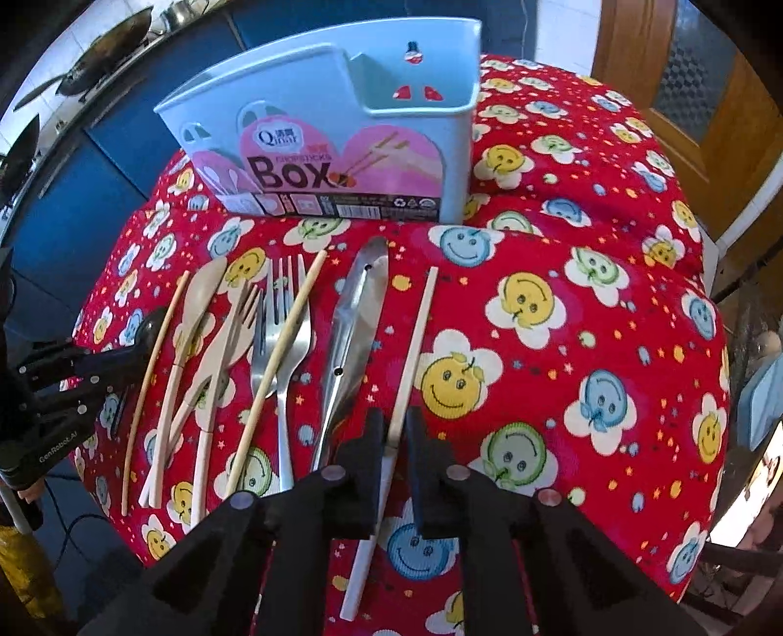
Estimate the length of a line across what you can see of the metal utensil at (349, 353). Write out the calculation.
Physical span ≈ 1.9 cm
Endpoints: (328, 349), (368, 358)
Span in the image = sqrt((368 - 328)^2 + (358 - 349)^2) = 41 px
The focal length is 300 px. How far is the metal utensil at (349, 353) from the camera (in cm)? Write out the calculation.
Depth = focal length * physical span / span in the image = 300 * 1.9 / 41 = 13.9 cm
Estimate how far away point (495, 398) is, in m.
0.120
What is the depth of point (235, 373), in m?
0.146
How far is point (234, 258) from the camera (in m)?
0.171
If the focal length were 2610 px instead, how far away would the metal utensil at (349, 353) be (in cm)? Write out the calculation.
Depth = focal length * physical span / span in the image = 2610 * 1.9 / 41 = 121.0 cm
